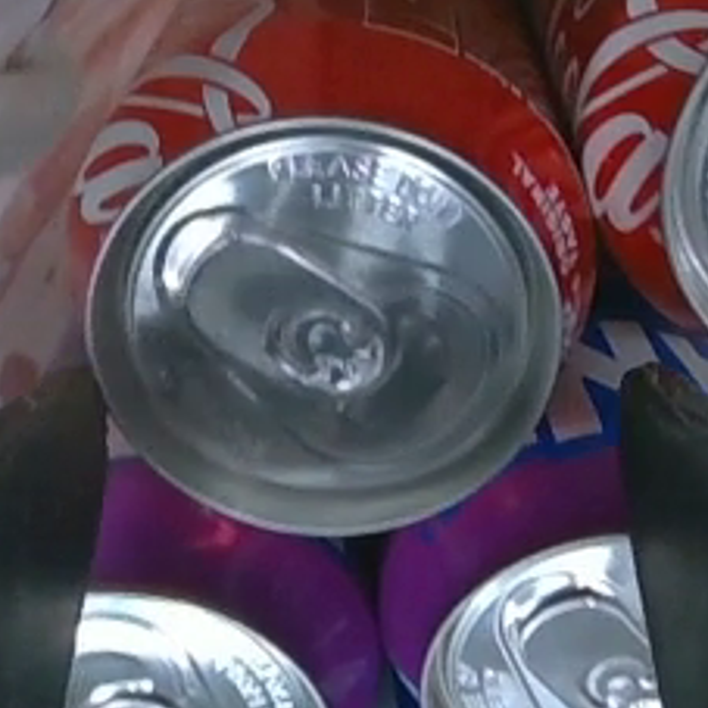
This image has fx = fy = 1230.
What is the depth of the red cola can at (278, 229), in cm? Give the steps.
True size ~ 5.7 cm
Edges: (86, 278), (573, 156)
Size in pixels = sqrt((573 - 86)**2 + (278 - 156)**2) = 502 px
Depth = focal length * true size / size in pixels = 1230 * 5.7 / 502 = 14.0 cm
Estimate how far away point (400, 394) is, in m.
0.14
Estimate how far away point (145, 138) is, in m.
0.14
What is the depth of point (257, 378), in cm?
14.1
